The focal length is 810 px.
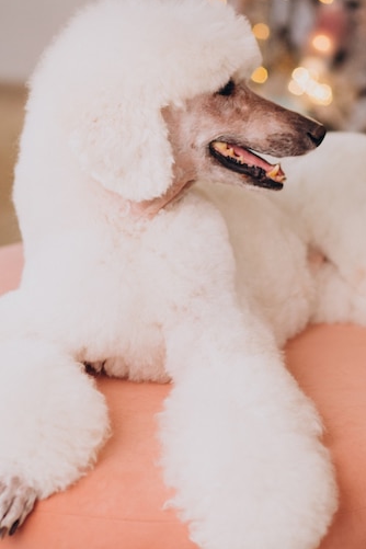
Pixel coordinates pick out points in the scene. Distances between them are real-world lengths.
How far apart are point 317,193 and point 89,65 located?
1.98 ft

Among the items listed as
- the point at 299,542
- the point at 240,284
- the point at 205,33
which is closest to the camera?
the point at 299,542

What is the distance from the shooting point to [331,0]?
2553 millimetres

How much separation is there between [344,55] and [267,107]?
161 centimetres

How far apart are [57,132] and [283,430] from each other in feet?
1.54

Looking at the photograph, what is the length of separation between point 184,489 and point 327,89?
1.95m

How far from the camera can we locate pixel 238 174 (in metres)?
1.09

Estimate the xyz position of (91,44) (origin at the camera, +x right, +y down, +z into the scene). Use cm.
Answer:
(-12, -29, 103)

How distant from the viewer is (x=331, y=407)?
1.12 meters

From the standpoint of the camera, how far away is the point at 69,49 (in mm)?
1051

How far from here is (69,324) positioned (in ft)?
3.42

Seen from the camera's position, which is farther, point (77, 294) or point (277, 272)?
point (277, 272)

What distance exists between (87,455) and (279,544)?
9.9 inches

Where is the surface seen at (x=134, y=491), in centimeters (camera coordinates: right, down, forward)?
(-6, 25, 93)

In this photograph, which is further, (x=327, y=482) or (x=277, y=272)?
(x=277, y=272)

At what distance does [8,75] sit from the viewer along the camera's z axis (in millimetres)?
4733

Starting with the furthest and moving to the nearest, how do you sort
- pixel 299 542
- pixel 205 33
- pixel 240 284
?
pixel 240 284 > pixel 205 33 > pixel 299 542

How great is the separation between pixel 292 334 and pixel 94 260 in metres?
0.44

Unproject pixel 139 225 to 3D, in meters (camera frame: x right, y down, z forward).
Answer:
(-0.06, -0.07, 1.07)

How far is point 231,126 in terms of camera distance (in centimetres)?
107

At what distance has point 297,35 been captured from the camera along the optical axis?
262cm

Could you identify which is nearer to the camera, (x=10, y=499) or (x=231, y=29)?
(x=10, y=499)

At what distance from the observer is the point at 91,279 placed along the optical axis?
104 cm
